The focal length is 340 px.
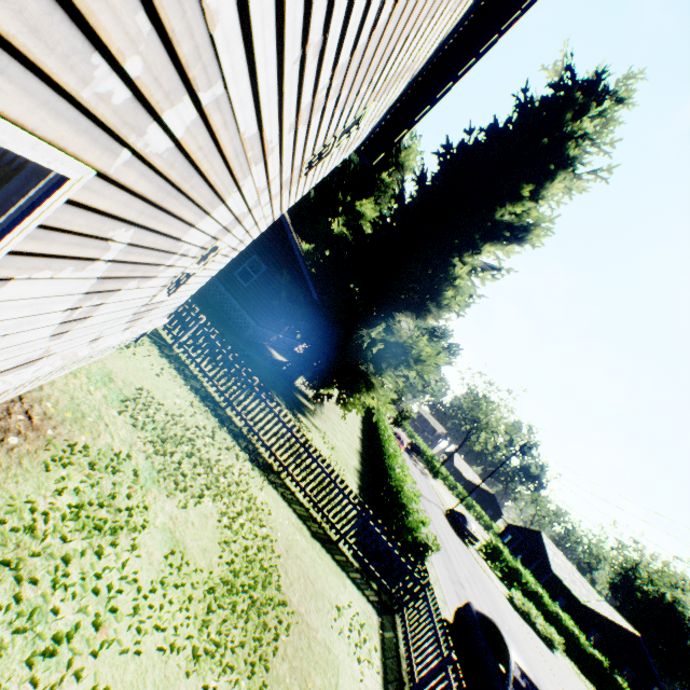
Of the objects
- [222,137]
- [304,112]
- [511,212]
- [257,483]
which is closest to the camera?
[222,137]

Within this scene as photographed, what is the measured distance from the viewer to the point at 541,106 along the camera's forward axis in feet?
57.3

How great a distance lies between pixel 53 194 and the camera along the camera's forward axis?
6.10ft

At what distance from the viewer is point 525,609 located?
2730 cm

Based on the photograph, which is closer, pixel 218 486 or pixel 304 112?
pixel 304 112

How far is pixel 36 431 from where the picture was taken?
15.3ft

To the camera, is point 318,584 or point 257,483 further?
point 257,483

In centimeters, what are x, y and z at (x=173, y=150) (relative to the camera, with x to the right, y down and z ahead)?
(-119, -135, 239)

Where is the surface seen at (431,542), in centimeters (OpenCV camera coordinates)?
(278, 634, 1106)

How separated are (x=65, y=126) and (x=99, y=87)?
0.77 feet

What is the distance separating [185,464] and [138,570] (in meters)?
2.55

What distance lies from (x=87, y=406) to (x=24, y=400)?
3.17 ft

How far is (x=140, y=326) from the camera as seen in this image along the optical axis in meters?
7.04

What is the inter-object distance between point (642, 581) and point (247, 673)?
265 feet

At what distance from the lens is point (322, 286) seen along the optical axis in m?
19.8

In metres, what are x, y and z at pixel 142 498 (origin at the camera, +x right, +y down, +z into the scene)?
(-3.11, 2.36, 5.30)

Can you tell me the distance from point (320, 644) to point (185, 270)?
23.0 ft

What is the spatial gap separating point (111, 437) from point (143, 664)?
3.26m

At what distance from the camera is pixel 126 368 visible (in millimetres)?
7574

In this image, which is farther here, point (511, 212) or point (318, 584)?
point (511, 212)

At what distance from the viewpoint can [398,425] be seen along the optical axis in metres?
43.9

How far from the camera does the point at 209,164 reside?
9.93 ft

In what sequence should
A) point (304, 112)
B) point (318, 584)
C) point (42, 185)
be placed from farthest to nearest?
point (318, 584)
point (304, 112)
point (42, 185)
